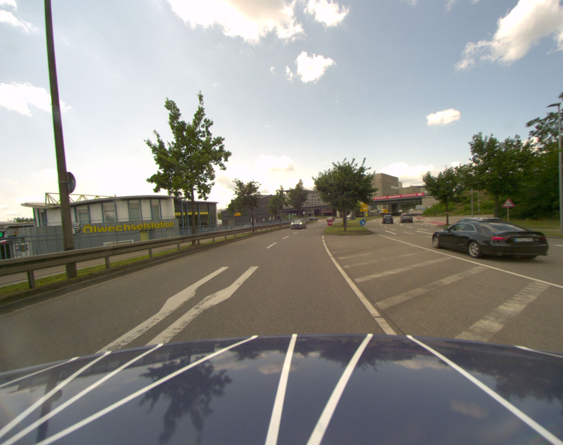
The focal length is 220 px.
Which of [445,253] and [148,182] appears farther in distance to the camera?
[148,182]

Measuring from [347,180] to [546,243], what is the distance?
1712cm

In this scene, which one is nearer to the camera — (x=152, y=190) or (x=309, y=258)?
(x=309, y=258)

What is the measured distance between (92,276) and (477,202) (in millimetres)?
75894

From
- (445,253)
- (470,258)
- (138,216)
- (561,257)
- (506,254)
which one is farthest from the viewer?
(138,216)

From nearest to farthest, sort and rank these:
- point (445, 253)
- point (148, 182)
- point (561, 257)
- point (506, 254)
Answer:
point (561, 257) < point (506, 254) < point (445, 253) < point (148, 182)

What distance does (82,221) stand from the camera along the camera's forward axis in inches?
973

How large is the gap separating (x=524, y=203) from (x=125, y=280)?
4076 cm

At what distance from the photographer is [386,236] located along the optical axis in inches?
729

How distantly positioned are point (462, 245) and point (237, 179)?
21399 millimetres

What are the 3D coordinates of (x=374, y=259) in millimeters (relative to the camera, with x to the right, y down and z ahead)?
(3657, 1467, 8513)

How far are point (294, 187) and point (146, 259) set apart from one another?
40507 millimetres

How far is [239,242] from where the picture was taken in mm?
16831

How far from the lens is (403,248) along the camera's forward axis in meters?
11.3

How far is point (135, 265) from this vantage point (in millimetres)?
8805

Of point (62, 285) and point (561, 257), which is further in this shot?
point (62, 285)

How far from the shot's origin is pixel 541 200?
906 inches

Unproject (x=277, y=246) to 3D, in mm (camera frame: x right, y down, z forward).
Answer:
(-160, 1522, 14121)

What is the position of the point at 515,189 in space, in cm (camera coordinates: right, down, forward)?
(1990, -283, 1769)

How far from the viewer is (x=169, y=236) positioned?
52.3ft

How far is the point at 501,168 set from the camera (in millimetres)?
18120

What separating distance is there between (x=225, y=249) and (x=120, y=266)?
5.28 metres

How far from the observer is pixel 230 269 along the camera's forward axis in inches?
310
